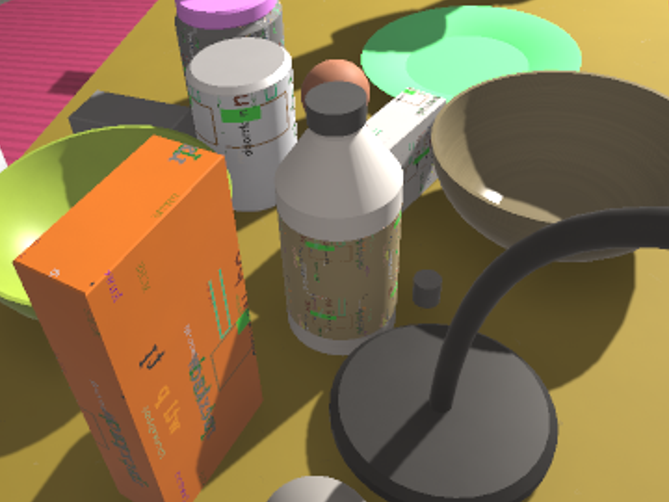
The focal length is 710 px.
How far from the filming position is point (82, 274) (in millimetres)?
245

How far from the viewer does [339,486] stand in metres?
0.330

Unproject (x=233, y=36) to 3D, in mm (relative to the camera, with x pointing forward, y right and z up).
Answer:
(540, -79, 164)

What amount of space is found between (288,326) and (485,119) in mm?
218

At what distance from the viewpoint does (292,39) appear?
729 mm

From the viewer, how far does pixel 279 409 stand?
416 millimetres

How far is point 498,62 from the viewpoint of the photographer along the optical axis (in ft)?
2.203

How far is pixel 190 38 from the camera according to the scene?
54.7cm

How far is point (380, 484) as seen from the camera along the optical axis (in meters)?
0.369

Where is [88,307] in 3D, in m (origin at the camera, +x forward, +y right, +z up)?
(0.243, -0.088, -0.020)

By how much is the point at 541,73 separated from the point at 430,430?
28.4 cm

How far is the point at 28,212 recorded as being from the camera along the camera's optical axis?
49.9 centimetres

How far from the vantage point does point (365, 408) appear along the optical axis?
39.6 cm

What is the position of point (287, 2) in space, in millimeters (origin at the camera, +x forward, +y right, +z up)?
(789, -56, 275)

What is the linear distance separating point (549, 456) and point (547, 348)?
0.082 m
